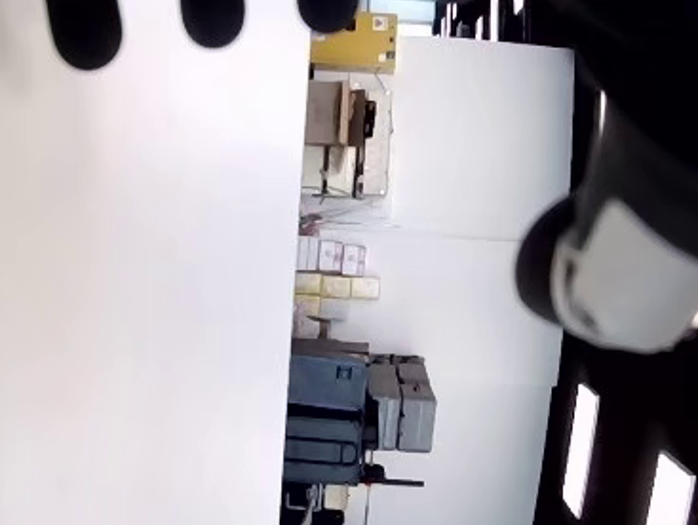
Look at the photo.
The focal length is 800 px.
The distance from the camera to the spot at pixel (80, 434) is 0.19m.
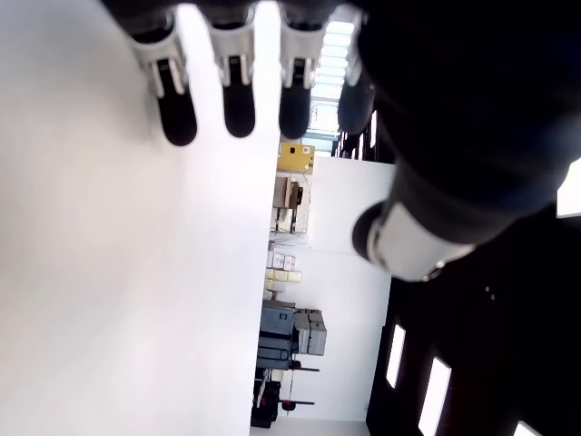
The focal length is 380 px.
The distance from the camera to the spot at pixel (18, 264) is 0.07m.
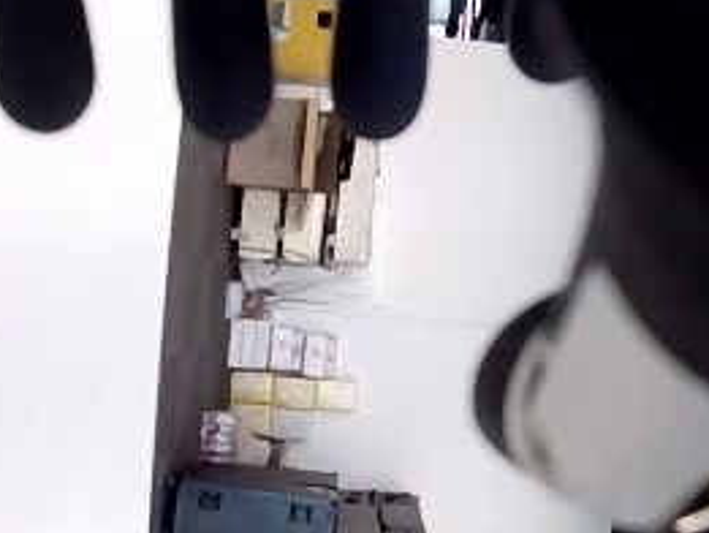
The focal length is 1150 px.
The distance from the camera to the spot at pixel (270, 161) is 5.59m.
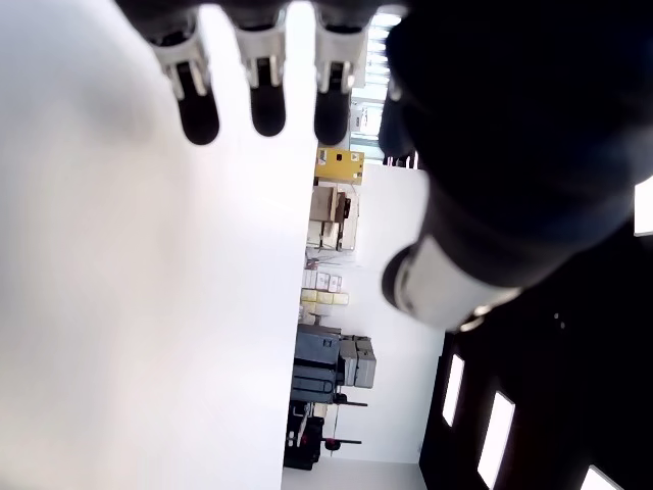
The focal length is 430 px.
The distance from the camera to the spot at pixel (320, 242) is 5.63m.
